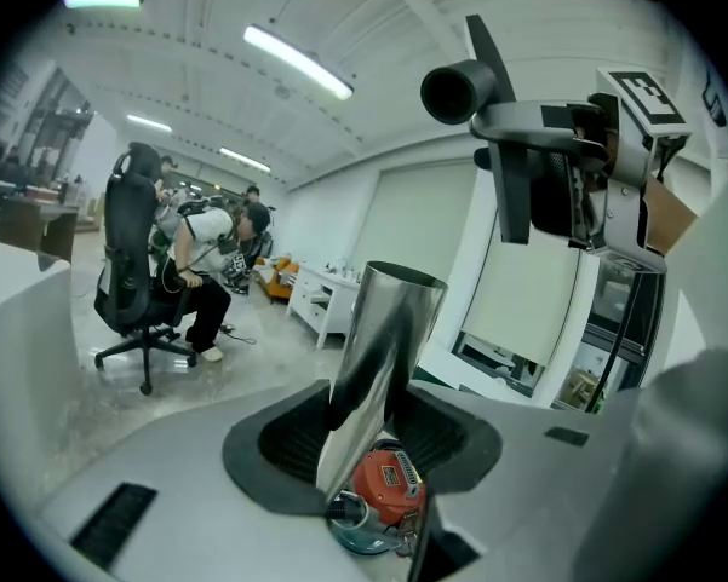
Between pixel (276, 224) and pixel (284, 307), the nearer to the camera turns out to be pixel (284, 307).
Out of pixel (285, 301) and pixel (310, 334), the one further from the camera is pixel (285, 301).
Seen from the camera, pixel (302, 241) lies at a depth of 3.69 metres.
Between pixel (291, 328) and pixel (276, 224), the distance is 3.73 metres.
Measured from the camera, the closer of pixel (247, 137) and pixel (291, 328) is pixel (291, 328).
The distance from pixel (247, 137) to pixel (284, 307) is 3.73 metres.
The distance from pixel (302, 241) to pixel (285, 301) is 1.42 metres.
